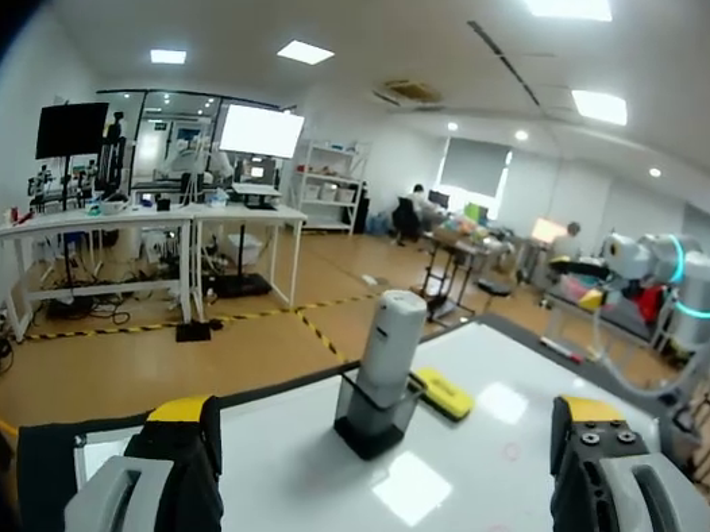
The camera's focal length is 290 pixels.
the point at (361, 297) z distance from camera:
267.7 cm
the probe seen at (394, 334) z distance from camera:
25.8 cm
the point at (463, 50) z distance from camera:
208.7 cm
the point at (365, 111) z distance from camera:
471.3 cm
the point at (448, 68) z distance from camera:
260.1 cm
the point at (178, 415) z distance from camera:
7.3 cm
